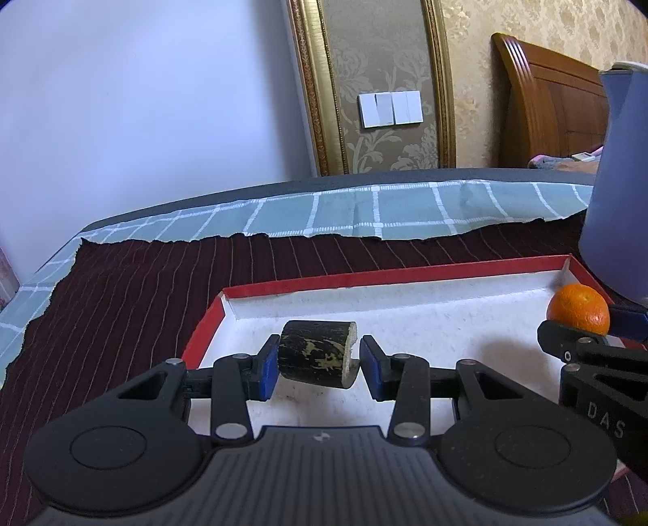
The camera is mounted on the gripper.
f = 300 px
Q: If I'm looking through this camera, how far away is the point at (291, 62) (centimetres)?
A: About 65.6 centimeters from the camera.
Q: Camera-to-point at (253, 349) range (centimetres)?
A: About 22.7 centimeters.
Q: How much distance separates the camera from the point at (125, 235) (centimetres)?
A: The camera is 49.7 centimeters from the point at (125, 235).
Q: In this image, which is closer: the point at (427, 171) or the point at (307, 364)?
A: I'd say the point at (307, 364).
